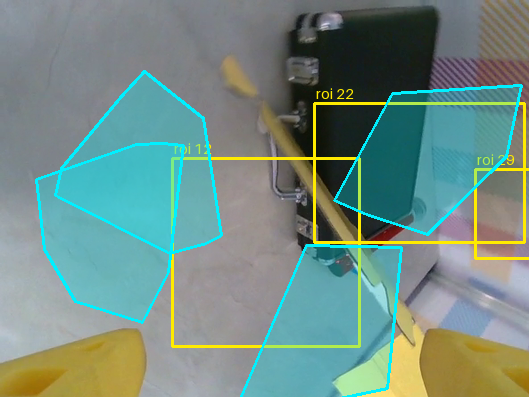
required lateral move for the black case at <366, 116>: right
